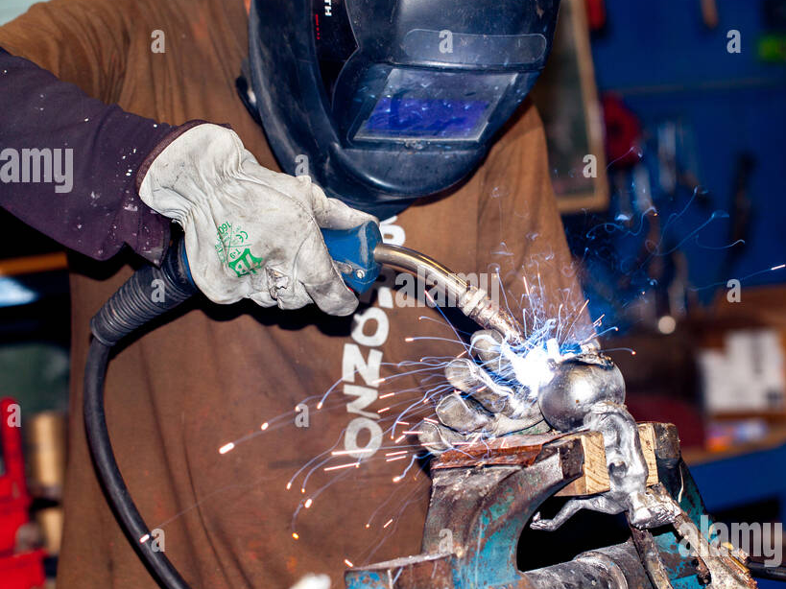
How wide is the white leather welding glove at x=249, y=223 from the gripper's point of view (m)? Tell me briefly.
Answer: I'd put it at 0.107 meters.
